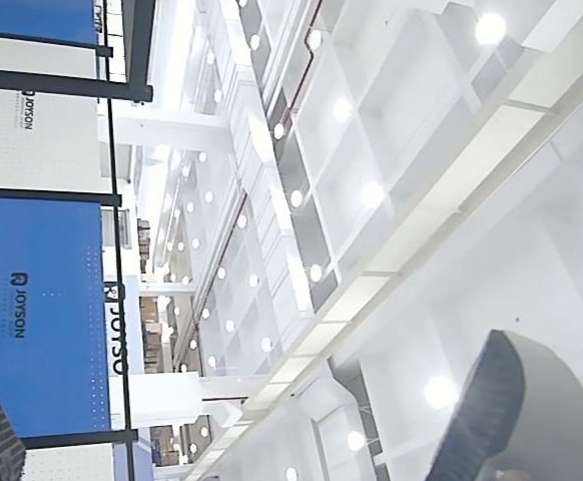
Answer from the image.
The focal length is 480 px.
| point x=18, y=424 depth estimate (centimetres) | 203 |
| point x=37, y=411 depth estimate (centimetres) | 208 |
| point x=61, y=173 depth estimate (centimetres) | 277 |
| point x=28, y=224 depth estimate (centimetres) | 255 |
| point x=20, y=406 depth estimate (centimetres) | 207 |
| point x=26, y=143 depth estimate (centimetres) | 279 |
